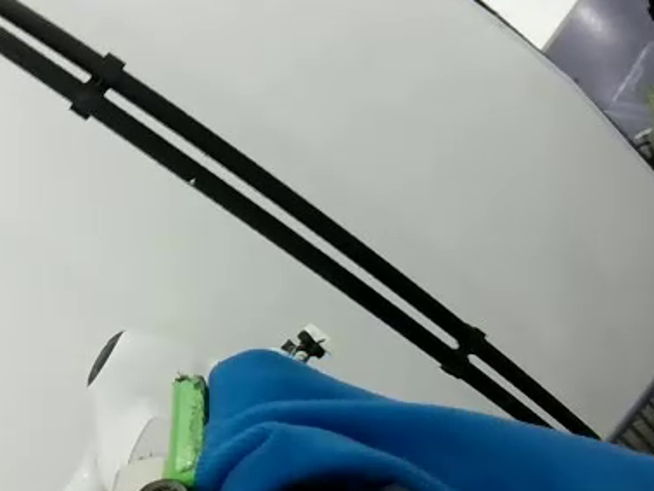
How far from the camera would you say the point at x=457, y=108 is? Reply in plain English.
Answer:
Roughly 1059 millimeters from the viewpoint.
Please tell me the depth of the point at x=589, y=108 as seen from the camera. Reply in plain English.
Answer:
About 1318 millimeters from the camera.
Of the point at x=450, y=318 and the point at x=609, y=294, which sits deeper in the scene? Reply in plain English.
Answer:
Probably the point at x=609, y=294.
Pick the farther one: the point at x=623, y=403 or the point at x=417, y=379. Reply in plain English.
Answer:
The point at x=623, y=403 is the more distant one.
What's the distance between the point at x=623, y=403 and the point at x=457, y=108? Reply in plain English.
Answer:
Close to 805 millimeters.
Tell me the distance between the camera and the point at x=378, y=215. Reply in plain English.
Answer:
Approximately 1026 millimeters.
